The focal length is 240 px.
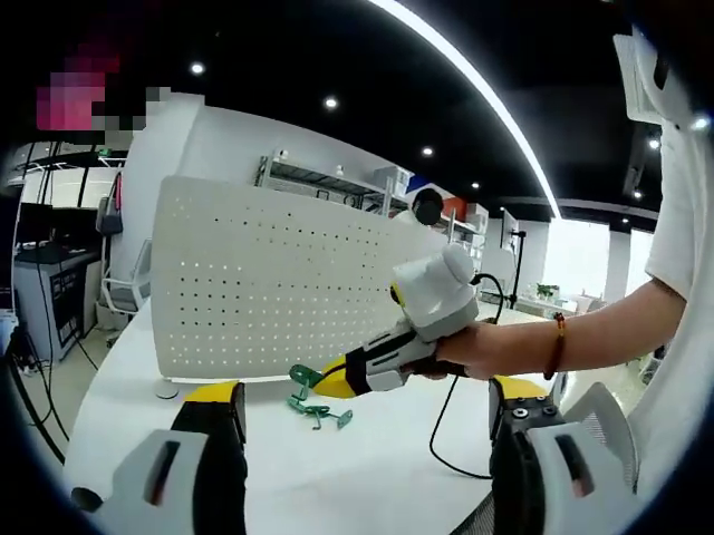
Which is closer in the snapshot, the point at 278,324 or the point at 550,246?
the point at 278,324

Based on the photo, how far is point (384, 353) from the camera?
0.788ft

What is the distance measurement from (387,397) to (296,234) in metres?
0.374

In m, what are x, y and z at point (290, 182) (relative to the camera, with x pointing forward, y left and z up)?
(2.713, 0.909, 1.135)

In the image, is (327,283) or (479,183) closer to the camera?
(327,283)

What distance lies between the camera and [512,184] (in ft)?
13.087

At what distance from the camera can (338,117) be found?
8.958 ft

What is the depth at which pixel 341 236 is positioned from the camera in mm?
471

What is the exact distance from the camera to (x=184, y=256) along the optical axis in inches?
12.02

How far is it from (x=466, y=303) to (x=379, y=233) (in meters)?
0.358

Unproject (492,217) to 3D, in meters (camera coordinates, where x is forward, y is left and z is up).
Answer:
(5.068, -3.184, 1.345)

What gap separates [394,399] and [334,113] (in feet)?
10.762

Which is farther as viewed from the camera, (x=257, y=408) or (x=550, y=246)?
(x=550, y=246)

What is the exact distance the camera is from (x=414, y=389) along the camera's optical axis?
1.580 feet

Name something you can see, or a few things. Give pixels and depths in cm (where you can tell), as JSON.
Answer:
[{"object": "green hook", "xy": [304, 376], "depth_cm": 22.6}, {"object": "plate", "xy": [268, 279], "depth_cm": 40.0}, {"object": "table", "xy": [368, 474], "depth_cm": 23.2}, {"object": "black cable", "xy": [435, 428]}]

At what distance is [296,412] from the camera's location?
347 millimetres

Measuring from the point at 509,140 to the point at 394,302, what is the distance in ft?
11.670

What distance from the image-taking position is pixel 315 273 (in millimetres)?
451
